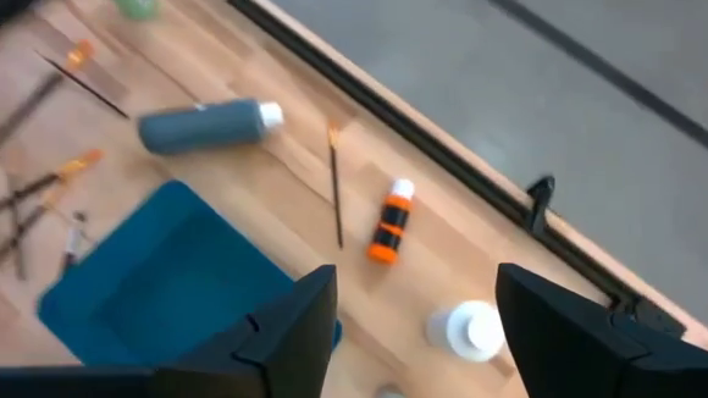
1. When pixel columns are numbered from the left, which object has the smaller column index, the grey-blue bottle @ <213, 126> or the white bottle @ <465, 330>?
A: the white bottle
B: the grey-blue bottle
B
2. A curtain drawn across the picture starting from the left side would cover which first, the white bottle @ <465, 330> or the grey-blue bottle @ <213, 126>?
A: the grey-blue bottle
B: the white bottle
A
